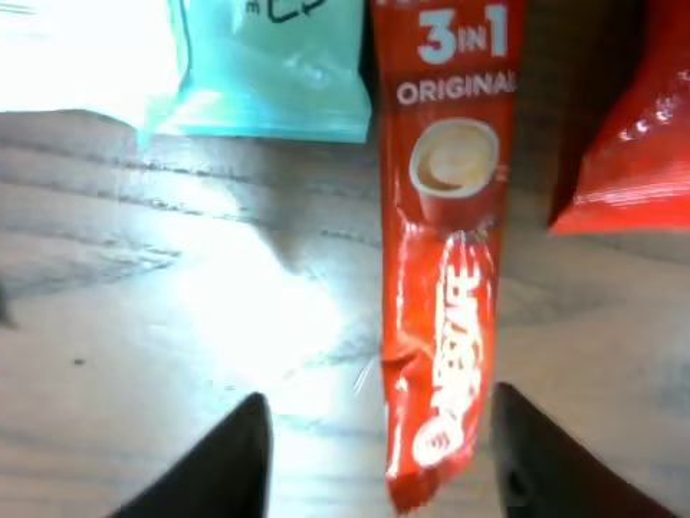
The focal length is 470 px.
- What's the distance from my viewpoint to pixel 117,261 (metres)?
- Estimated at 0.114 metres.
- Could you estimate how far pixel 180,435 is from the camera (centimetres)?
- I'd say 14.3 centimetres.
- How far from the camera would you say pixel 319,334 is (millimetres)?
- Roughly 128 millimetres from the viewpoint.
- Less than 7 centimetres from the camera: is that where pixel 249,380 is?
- Nope
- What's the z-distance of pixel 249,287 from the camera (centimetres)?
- Looks like 12.0 centimetres.
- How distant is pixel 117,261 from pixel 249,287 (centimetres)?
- About 3.2 centimetres, straight-line.
